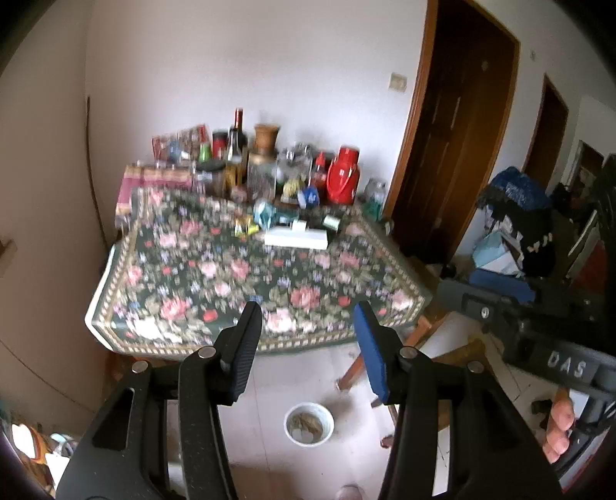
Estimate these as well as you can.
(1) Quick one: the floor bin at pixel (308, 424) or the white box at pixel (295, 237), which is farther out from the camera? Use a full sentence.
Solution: For the white box at pixel (295, 237) versus the floor bin at pixel (308, 424), the deeper object is the floor bin.
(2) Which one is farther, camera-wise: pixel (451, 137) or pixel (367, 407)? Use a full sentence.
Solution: As for pixel (451, 137) and pixel (367, 407), the farther away is pixel (451, 137).
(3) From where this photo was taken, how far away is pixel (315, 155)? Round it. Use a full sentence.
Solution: In this image, the depth of pixel (315, 155) is roughly 0.82 m.
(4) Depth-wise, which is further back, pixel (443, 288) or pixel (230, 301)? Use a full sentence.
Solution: As for pixel (443, 288) and pixel (230, 301), the farther away is pixel (230, 301).
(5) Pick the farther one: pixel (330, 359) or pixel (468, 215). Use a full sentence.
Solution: Of the pair pixel (330, 359) and pixel (468, 215), the one farther out is pixel (468, 215).
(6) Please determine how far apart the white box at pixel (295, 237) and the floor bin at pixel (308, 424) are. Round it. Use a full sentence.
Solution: The estimated distance from the floor bin at pixel (308, 424) to the white box at pixel (295, 237) is 0.78 m.
